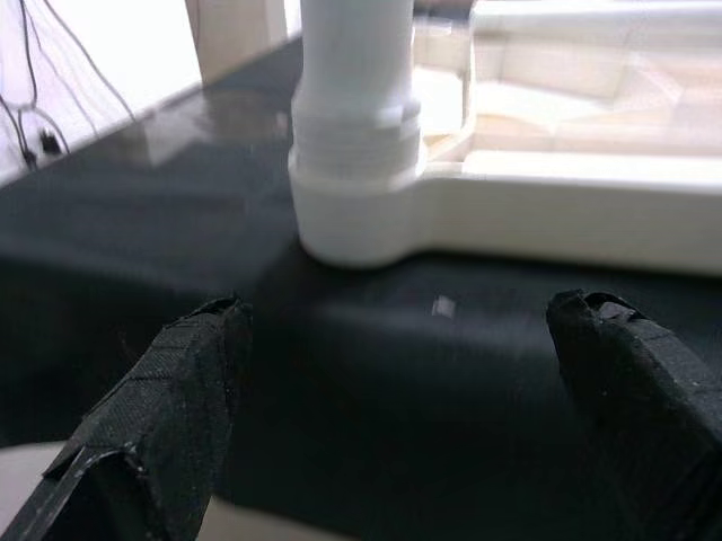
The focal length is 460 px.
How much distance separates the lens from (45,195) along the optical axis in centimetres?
21.7

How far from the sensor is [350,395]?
5.85 inches

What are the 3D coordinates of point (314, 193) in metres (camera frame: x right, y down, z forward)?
(-0.018, -0.026, 0.171)

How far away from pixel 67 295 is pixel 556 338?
17.5 centimetres

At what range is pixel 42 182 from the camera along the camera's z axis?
0.23m

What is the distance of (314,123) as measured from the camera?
0.531ft

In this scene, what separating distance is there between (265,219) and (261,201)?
17 mm

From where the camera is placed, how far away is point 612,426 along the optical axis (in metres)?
0.08

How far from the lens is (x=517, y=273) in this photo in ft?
0.57

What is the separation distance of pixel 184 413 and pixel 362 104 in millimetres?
120

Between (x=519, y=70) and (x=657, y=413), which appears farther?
(x=519, y=70)

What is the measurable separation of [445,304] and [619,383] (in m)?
0.08

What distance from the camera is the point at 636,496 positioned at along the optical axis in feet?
0.23

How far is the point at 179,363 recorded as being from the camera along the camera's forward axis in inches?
2.79

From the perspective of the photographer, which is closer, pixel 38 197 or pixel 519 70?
pixel 38 197

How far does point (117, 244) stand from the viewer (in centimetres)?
18.2

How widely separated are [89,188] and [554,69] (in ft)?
1.10

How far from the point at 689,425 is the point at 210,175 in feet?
0.73

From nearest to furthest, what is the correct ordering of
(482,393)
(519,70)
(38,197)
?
(482,393) → (38,197) → (519,70)

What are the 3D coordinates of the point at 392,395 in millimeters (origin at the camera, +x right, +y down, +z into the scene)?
(10, 42, 144)

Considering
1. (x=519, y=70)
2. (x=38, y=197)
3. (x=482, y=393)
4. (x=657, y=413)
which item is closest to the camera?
(x=657, y=413)

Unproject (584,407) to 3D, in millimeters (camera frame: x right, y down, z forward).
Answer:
(43, 28, 87)

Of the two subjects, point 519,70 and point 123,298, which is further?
point 519,70
